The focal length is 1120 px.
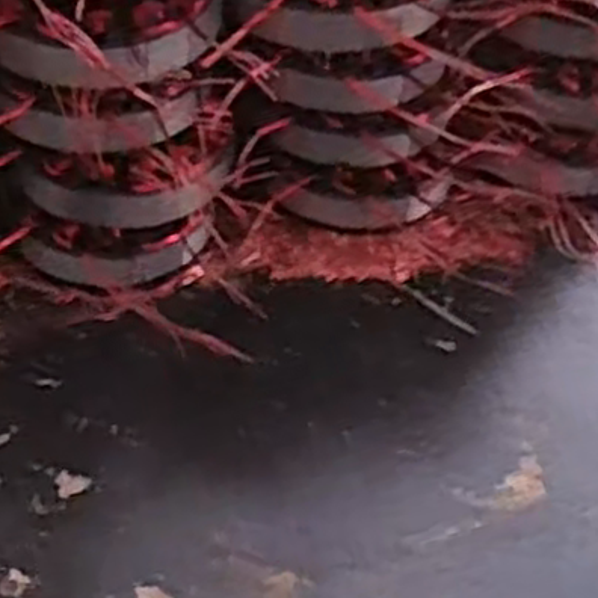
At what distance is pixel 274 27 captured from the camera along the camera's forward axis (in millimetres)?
404

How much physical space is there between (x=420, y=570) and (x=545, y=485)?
6.1 cm

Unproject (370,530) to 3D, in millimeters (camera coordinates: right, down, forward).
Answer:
(24, 79, 393)

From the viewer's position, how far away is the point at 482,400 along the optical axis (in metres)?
0.44

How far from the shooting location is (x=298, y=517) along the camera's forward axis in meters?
0.39

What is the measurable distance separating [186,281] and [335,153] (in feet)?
0.26

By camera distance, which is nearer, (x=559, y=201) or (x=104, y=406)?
(x=104, y=406)

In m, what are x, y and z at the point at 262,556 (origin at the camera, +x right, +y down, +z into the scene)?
(-0.013, 0.087, 0.383)

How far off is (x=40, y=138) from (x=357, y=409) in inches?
6.04

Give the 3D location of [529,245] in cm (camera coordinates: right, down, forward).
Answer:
(9.5, -2.2, 48.2)

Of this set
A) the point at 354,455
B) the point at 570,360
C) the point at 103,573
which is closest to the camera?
the point at 103,573

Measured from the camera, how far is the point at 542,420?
0.44 meters

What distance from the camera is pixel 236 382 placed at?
423 millimetres

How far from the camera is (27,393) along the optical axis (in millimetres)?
413

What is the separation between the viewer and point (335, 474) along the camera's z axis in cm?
40.5

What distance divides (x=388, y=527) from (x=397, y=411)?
0.161 ft

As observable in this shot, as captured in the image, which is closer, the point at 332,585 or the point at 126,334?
the point at 332,585

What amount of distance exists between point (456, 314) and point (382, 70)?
0.343 feet

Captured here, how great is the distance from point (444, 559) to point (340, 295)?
11.7 cm

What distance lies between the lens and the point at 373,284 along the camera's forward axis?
18.37 inches

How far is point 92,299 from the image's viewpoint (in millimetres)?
437

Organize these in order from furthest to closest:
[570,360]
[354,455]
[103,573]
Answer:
1. [570,360]
2. [354,455]
3. [103,573]

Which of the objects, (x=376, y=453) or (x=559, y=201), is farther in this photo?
(x=559, y=201)
